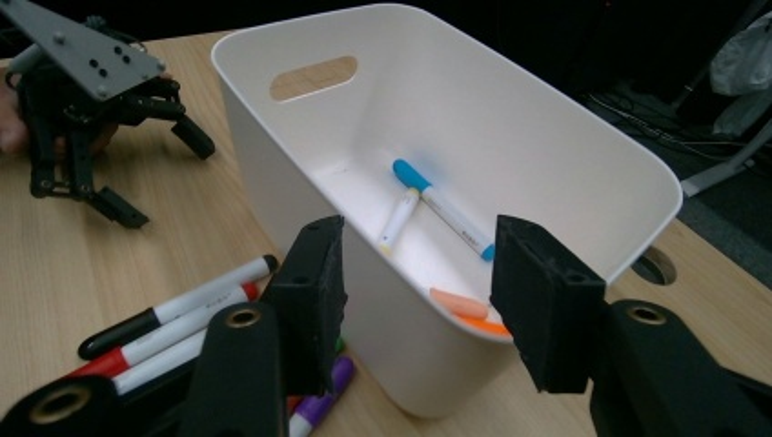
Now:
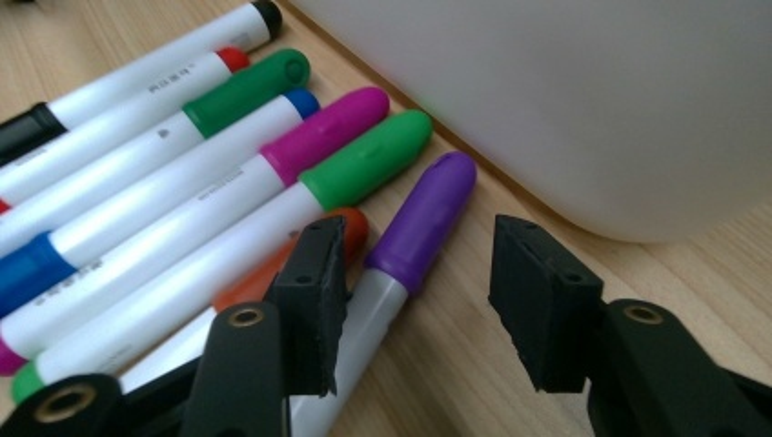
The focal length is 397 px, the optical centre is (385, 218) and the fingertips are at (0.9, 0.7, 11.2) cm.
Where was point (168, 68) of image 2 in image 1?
[216, 294]
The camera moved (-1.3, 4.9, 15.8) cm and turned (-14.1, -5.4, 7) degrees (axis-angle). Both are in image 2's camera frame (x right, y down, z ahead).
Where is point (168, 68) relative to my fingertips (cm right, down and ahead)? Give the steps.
In image 1: (216, 294)
Lens distortion: small
Corrected for the turn = (216, 294) rotated by (14.1, 5.4, -7) degrees = (266, 211)
Shift in y = 211 - 68 = 143 px
Pixels from centre = 211 - 218 = -7 px
Depth = (focal length * move down - pixels from centre * move ahead) / shift = (397 * 4.9 - (-7) * 15.8) / 143 = (1945.3 - (-110.6)) / 143 = 2055.9 / 143 = 14.4 cm
Right of the camera = (x - centre x) * depth / focal length = (168 - 385) * 14.4 / 397 = -7.9 cm
Down from the camera = (y - centre y) * depth / focal length = (68 - 218) * 14.4 / 397 = -5.4 cm
From the fingertips = (right, down, depth) - fingertips = (-7.9, -5.4, 14.4) - (0.9, 0.7, 11.2) = (-8.8, -6.1, 3.2) cm
Would closing now pinch that exact spot? no
